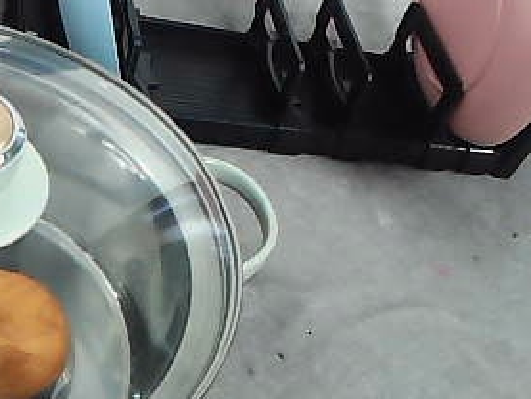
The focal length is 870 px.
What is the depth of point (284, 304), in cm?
55.3
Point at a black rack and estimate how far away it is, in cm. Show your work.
Position in the image: (255, 87)
Edge pixels: (315, 155), (343, 4)
Size in the image = sqrt((343 - 315)^2 + (155 - 4)^2) = 154 px
True size ≈ 12.3 cm
Distance from the camera = focal length * true size / size in the image = 870 * 12.3 / 154 = 69.5 cm
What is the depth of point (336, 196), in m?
0.64
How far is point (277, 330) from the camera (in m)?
0.54
